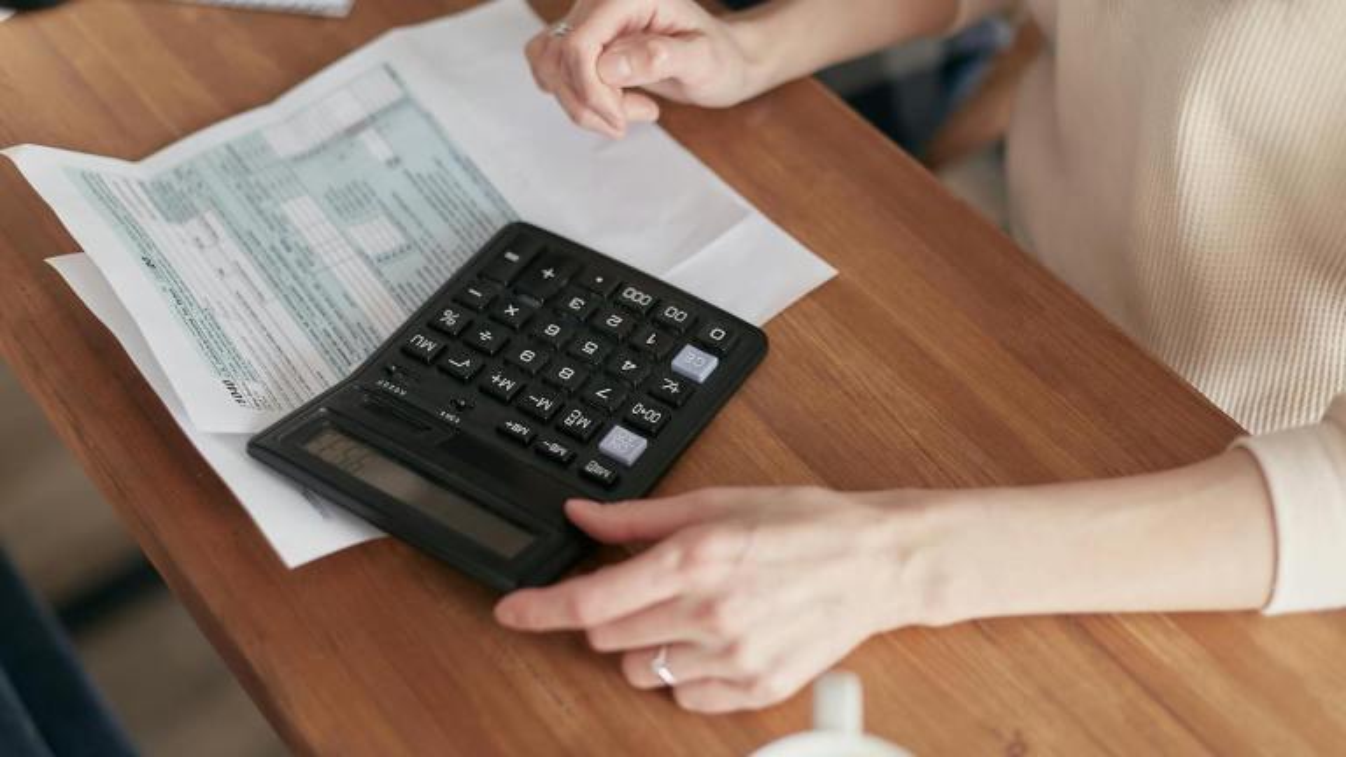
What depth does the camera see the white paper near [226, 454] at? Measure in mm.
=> 1132 mm.
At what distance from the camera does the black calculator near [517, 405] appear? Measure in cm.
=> 114.5 cm.
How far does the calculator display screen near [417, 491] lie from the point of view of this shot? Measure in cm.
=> 111.1 cm.
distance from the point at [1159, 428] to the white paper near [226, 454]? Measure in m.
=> 0.472 m.
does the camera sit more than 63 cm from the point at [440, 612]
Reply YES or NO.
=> YES.
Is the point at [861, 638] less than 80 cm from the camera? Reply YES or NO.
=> NO.
